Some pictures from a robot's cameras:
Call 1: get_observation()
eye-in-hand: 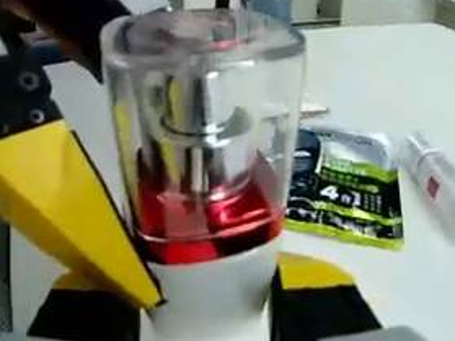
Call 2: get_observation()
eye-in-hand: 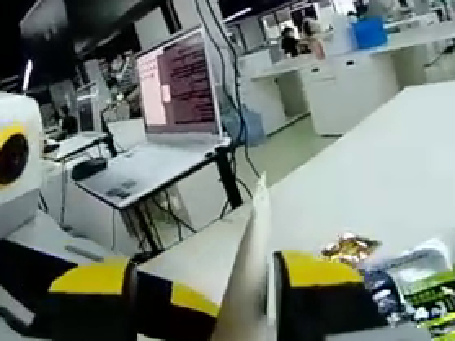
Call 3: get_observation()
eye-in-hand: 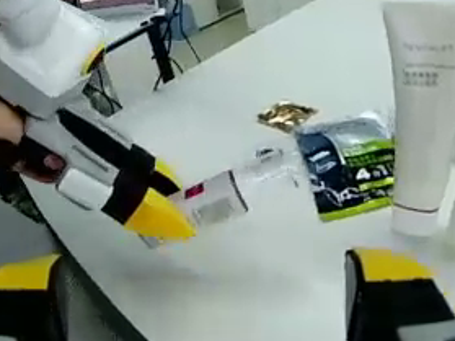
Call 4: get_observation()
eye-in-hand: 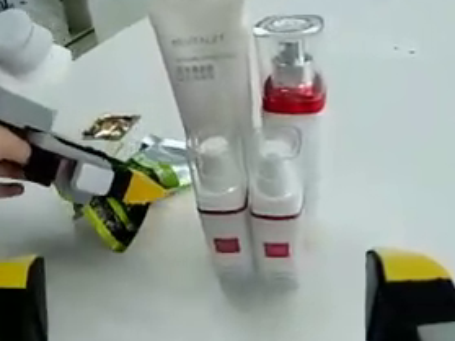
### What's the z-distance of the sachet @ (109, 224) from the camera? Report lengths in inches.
10.8

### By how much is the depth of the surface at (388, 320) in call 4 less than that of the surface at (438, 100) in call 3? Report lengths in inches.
4.2

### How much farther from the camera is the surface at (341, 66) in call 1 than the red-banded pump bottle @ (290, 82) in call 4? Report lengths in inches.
13.1

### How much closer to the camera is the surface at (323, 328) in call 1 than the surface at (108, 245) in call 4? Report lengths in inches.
8.2

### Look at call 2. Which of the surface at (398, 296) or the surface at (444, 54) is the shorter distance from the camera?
surface at (398, 296)

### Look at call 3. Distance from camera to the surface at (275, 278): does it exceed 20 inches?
No.

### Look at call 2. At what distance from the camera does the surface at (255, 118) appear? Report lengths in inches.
140.8

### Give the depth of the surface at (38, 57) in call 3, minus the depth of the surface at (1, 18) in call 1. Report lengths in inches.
3.7

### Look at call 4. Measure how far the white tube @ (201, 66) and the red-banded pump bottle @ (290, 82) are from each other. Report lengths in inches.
2.1

